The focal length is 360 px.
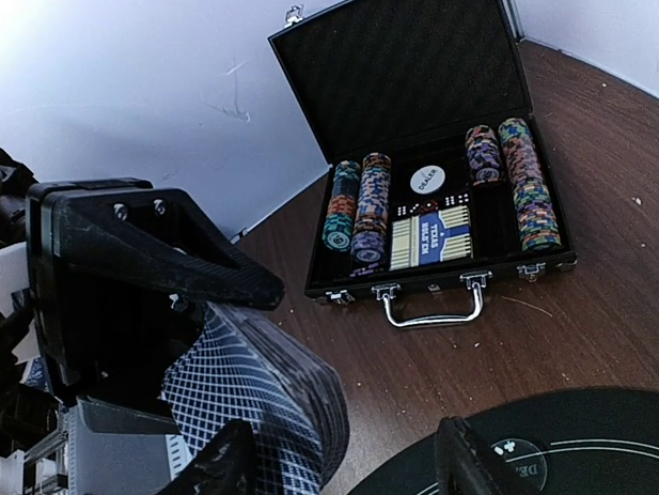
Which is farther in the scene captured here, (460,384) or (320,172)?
(320,172)

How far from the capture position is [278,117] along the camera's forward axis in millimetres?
565

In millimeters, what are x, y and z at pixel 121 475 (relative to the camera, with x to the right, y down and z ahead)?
(-344, 373, 446)

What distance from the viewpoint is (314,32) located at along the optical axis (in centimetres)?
41.1

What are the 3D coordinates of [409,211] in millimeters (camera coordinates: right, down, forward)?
(94, -42, 417)

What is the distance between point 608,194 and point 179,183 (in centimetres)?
62.5

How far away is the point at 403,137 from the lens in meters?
0.469

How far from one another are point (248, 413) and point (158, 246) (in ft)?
0.186

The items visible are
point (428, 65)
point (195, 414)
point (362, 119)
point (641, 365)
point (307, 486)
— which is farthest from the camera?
point (362, 119)

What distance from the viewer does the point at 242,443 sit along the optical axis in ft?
0.256

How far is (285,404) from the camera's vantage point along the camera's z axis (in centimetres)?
7.6

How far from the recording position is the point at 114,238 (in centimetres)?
9.8

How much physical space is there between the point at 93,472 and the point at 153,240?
2.224 ft

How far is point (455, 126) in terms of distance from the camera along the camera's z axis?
431mm

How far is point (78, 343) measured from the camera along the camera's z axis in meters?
0.118

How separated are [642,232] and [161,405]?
1.359ft

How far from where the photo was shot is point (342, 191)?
0.464 metres

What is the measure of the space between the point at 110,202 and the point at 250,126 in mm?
488

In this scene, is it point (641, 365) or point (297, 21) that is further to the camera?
point (297, 21)

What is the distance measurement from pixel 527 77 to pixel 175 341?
57.4cm

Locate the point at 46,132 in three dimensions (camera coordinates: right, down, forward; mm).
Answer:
(-454, -182, 437)

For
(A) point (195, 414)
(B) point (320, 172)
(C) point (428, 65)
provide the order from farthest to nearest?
(B) point (320, 172) > (C) point (428, 65) > (A) point (195, 414)

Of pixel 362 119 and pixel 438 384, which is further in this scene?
pixel 362 119
